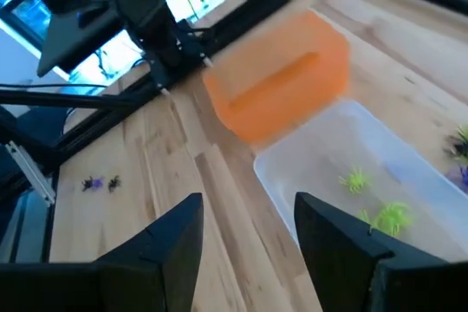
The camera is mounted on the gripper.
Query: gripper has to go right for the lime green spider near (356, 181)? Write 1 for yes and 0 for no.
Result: 1
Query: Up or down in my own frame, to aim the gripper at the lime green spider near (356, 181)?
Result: down
